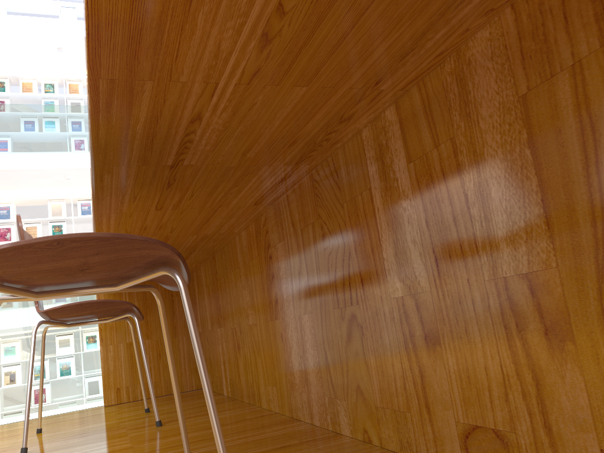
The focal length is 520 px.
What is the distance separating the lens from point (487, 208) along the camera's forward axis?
0.65 m

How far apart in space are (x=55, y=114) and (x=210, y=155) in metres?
7.34

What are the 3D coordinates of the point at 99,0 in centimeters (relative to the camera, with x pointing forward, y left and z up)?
(49, 19, 21)

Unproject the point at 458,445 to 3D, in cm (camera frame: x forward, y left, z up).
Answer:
(74, -22, -31)

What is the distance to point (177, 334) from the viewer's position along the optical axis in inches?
99.1

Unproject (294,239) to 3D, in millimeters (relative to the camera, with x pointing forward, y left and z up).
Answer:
(1273, 18, -31)

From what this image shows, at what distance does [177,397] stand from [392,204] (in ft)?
1.89

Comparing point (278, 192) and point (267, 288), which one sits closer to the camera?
point (278, 192)

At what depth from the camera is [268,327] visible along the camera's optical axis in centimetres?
152

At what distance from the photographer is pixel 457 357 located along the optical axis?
0.73 metres

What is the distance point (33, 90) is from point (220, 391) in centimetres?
789

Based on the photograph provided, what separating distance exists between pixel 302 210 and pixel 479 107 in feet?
2.02

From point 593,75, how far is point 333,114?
1.34 feet

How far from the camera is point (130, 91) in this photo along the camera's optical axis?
67 centimetres

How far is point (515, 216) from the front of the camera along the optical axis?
610mm

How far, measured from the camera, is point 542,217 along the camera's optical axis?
1.88ft

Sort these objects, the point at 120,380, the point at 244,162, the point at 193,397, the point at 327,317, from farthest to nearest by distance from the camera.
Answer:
the point at 120,380 > the point at 193,397 > the point at 327,317 > the point at 244,162

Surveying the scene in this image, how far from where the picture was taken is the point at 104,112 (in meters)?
0.72

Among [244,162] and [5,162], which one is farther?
[5,162]

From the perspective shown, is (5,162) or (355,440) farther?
(5,162)

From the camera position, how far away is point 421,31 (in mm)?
626

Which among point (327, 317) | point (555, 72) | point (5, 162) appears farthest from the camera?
point (5, 162)

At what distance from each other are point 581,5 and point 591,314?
0.31m
